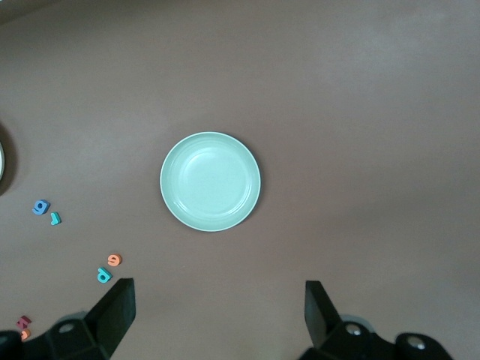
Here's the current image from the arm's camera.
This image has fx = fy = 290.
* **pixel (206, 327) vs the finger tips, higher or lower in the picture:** lower
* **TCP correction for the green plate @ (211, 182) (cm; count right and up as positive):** (-4.8, 0.7)
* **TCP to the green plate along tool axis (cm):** 43.6
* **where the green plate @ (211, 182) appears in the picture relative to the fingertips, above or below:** above
